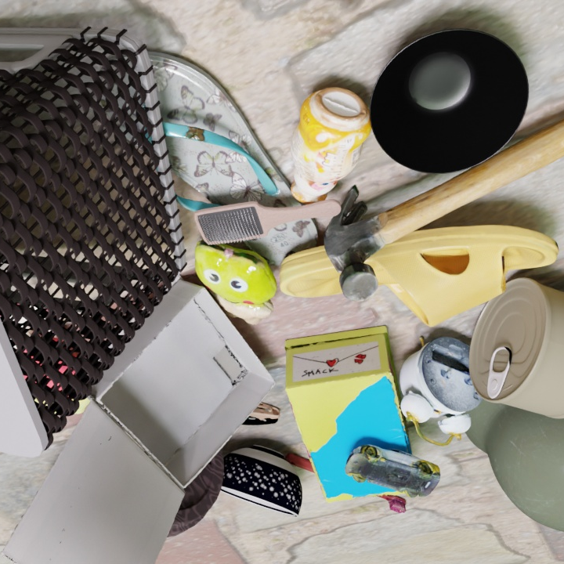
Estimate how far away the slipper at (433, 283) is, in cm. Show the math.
Edge pixels: (283, 293), (558, 249)
Real size across the view: about 26.6 cm
Size in the image = sqrt((558 - 283)^2 + (293 - 249)^2) = 278 px
Focal length: about 720 px
Depth = focal length * real size / size in the image = 720 * 26.6 / 278 = 68.9 cm
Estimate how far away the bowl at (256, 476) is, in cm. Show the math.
Edge pixels: (224, 465), (301, 488)
Real size across the view: about 10.4 cm
Size in the image = sqrt((301 - 224)^2 + (488 - 465)^2) = 80 px
Depth = focal length * real size / size in the image = 720 * 10.4 / 80 = 93.6 cm
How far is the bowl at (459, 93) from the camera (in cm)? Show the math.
Edge pixels: (370, 101), (527, 101)
Real size across the view: about 13.0 cm
Size in the image = 527 - 370 = 157 px
Depth = focal length * real size / size in the image = 720 * 13.0 / 157 = 59.6 cm
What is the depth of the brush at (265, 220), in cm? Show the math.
Edge pixels: (197, 228), (341, 208)
Real size across the view: about 13.5 cm
Size in the image = sqrt((341 - 197)^2 + (228 - 208)^2) = 145 px
Depth = focal length * real size / size in the image = 720 * 13.5 / 145 = 67.0 cm
